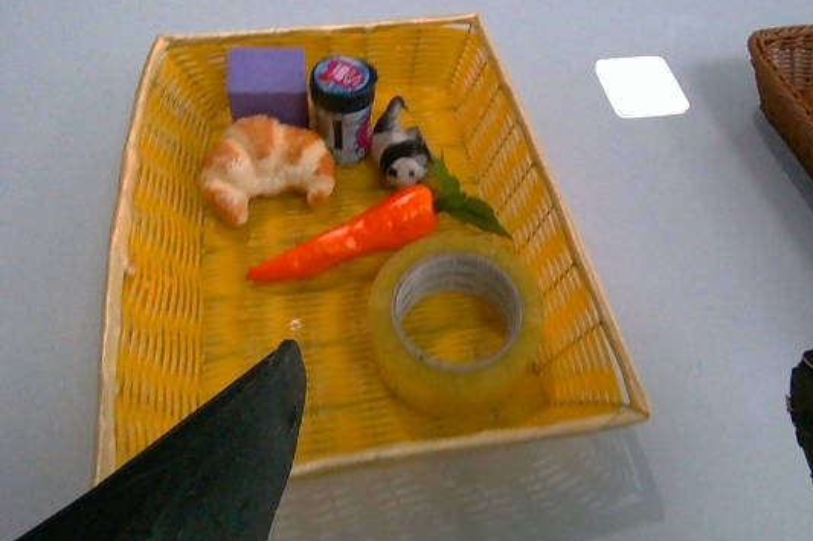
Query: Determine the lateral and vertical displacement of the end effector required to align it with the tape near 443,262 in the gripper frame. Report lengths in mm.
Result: Left 38 millimetres, then down 150 millimetres
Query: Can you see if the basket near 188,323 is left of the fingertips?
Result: Yes
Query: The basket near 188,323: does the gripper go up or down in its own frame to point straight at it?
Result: Down
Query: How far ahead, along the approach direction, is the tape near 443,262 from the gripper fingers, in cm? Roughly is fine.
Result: Around 27 centimetres
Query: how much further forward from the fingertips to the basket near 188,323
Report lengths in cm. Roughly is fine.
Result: Around 24 centimetres
